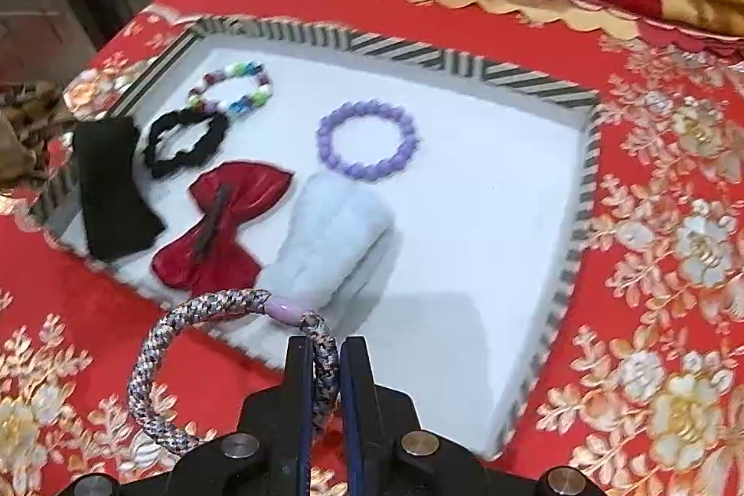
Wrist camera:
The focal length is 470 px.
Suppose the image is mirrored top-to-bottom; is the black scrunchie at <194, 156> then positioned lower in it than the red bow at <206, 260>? yes
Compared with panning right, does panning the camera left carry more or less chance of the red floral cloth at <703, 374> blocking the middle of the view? less
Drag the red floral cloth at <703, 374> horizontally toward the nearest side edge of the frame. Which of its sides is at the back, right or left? left
